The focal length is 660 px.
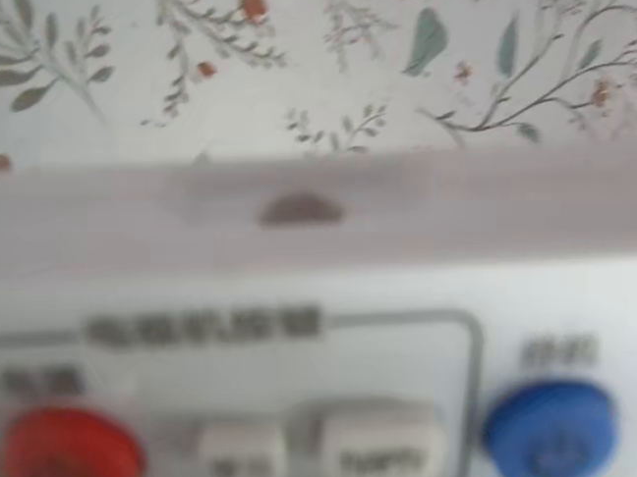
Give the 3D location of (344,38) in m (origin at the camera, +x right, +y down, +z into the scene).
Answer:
(0.010, -0.072, 0.277)

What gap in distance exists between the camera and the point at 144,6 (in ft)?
0.739

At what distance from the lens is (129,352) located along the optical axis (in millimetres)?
45

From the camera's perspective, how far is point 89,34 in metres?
0.214

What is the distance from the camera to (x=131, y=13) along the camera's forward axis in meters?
0.222

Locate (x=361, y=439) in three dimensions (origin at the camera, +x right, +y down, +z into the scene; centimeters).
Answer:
(0.3, 1.4, 4.7)

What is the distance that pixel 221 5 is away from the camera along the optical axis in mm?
242

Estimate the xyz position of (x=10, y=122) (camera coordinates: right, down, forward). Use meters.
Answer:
(-0.087, -0.029, 0.199)

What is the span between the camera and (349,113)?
277 mm

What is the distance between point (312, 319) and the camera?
0.044 metres

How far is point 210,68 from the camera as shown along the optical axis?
239 mm

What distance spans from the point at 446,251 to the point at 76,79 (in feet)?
0.627

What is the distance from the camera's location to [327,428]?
4.7 cm

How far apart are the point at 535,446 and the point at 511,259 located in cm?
1.4
